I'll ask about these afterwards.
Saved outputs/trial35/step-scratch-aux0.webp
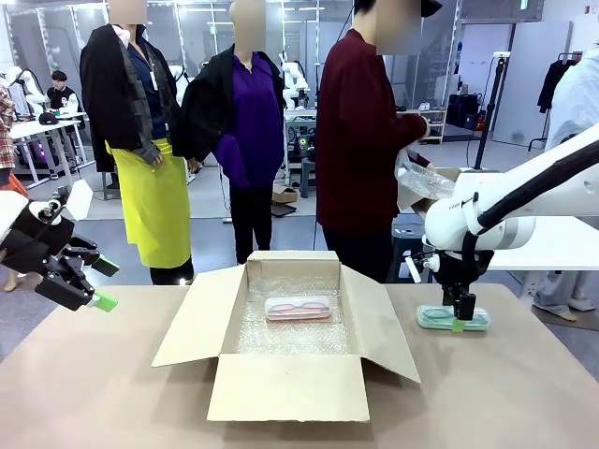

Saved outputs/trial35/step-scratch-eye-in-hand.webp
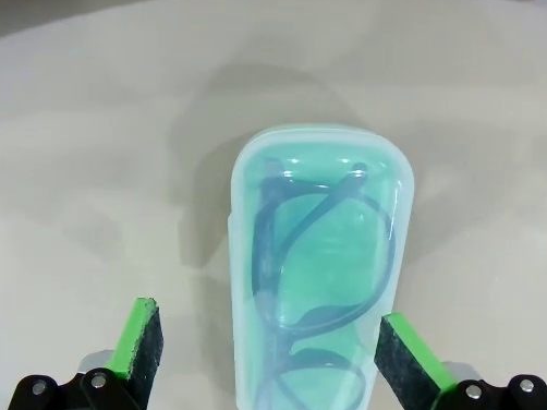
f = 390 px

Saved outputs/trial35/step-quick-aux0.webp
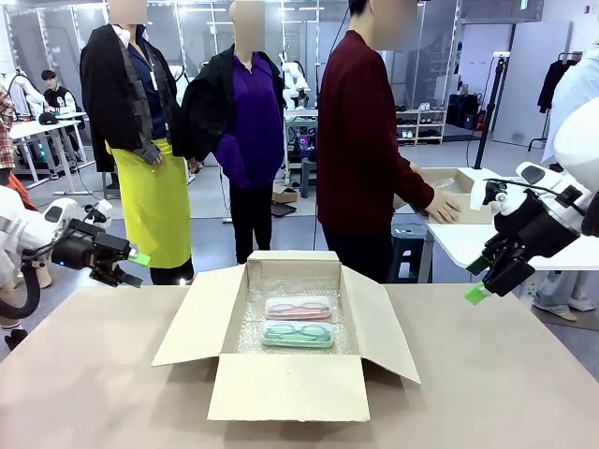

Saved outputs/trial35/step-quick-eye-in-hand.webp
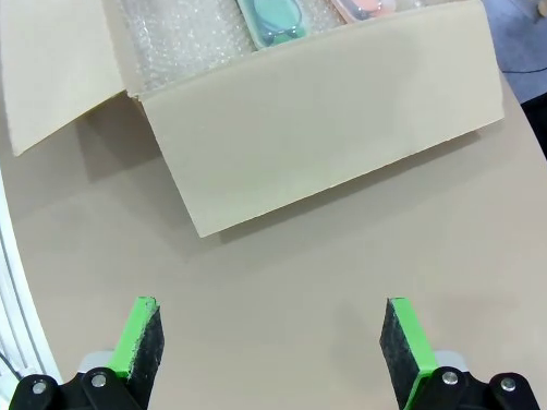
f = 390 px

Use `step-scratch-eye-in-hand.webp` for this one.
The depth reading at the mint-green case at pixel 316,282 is 14.3 centimeters.
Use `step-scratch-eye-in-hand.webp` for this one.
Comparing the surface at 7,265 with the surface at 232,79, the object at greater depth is the surface at 7,265.
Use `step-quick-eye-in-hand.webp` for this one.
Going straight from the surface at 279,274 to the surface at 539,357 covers 32.5 centimeters.
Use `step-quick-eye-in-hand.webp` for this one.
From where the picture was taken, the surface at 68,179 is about 37.5 centimeters away.
